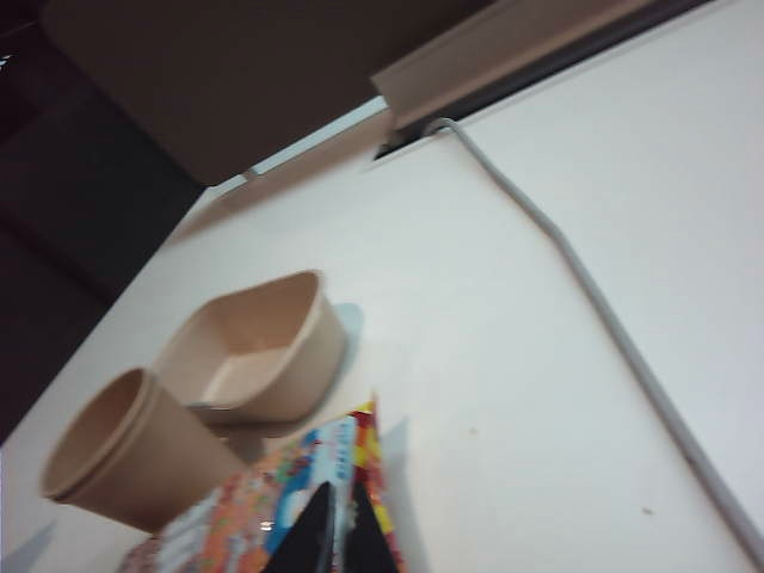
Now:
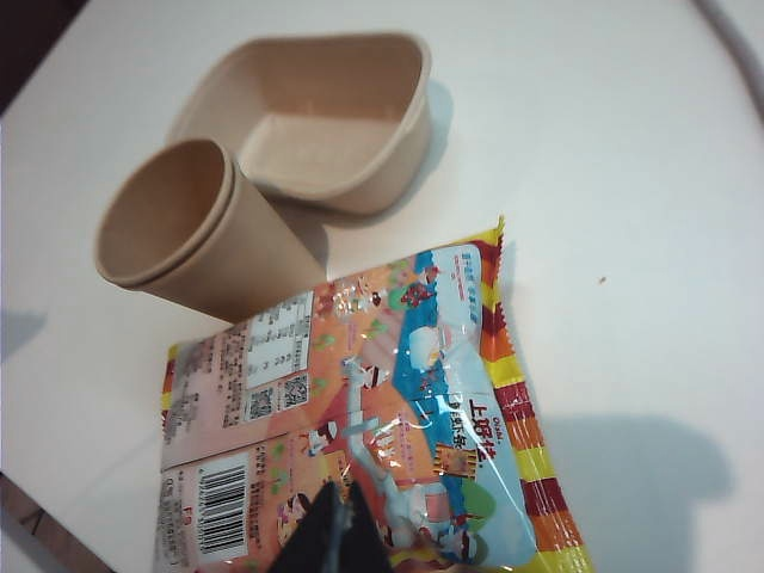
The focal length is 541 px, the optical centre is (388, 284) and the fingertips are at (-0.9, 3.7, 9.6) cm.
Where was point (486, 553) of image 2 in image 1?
out of view
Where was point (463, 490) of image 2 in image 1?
out of view
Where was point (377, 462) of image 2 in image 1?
out of view
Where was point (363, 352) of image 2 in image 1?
[246, 526]
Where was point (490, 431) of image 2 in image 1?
out of view
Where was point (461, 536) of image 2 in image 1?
out of view
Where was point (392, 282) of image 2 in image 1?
[281, 460]
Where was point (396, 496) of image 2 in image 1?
out of view
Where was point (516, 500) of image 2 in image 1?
out of view
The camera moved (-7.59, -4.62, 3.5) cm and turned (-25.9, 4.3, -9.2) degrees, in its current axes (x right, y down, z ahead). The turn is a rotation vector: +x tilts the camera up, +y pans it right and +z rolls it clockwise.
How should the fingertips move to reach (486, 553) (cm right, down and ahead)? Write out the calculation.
Same point in image 1: out of view, so can't triangulate
Depth by eye ≈ 17.1 cm
Right of the camera = (x - centre x) × depth / focal length = (486 - 388) × 17.1 / 541 = 3.1 cm
Down from the camera = (y - centre y) × depth / focal length = (553 - 284) × 17.1 / 541 = 8.5 cm
Offset = (right, down, depth) - fingertips = (3.1, 8.5, 17.1) - (-0.9, 3.7, 9.6) = (4.0, 4.8, 7.5) cm
Would closing now pinch that exact spot? no
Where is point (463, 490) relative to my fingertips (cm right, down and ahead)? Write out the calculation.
Same point in image 1: out of view, so can't triangulate
Depth by eye ≈ 17.6 cm
Right of the camera = (x - centre x) × depth / focal length = (463 - 388) × 17.6 / 541 = 2.4 cm
Down from the camera = (y - centre y) × depth / focal length = (490 - 284) × 17.6 / 541 = 6.7 cm
Offset = (right, down, depth) - fingertips = (2.4, 6.7, 17.6) - (-0.9, 3.7, 9.6) = (3.3, 3.0, 8.0) cm
Would closing now pinch that exact spot? no
